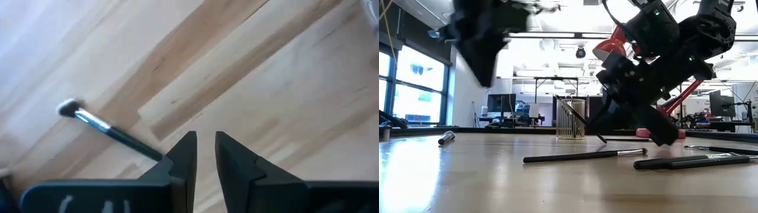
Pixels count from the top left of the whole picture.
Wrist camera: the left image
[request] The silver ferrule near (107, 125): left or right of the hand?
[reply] left
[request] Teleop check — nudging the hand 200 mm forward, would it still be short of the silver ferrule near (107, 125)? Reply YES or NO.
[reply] NO
